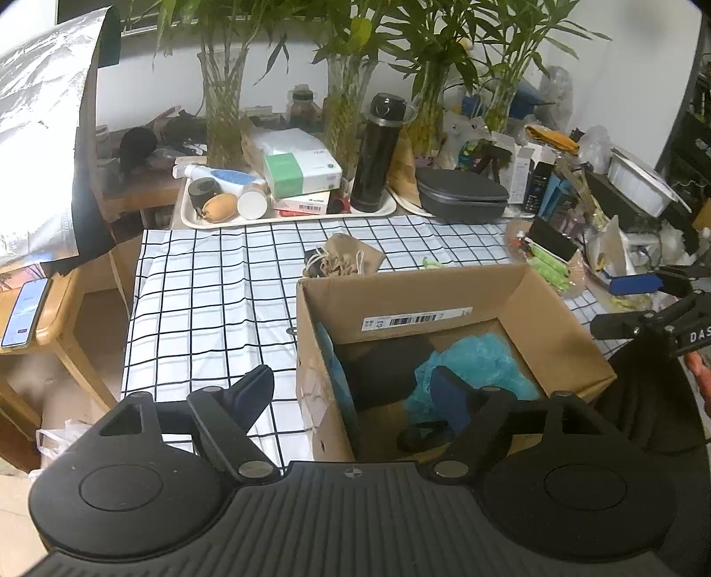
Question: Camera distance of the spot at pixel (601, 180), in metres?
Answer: 0.671

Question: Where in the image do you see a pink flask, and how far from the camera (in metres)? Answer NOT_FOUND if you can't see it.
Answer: NOT_FOUND

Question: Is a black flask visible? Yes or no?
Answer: yes

